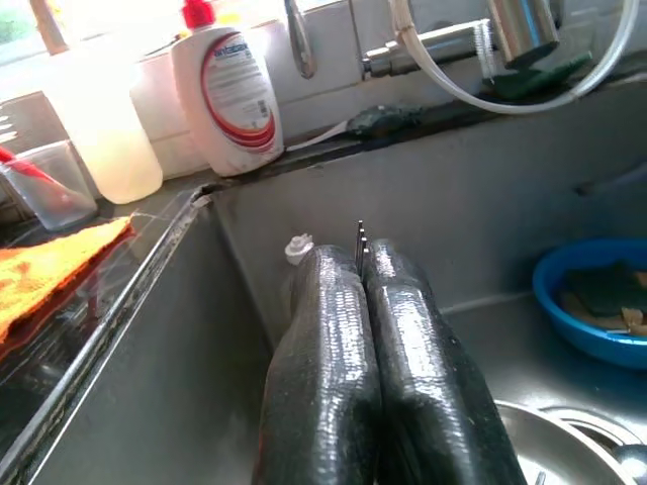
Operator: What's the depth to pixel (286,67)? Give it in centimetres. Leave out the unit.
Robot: 42.1
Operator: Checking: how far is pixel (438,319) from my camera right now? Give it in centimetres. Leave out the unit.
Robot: 6.8
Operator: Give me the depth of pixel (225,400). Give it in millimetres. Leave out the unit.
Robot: 320
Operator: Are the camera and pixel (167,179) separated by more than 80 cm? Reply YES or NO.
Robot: NO
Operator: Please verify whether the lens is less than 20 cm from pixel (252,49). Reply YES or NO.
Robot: NO
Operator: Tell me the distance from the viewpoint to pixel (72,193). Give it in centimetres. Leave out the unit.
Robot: 40.1
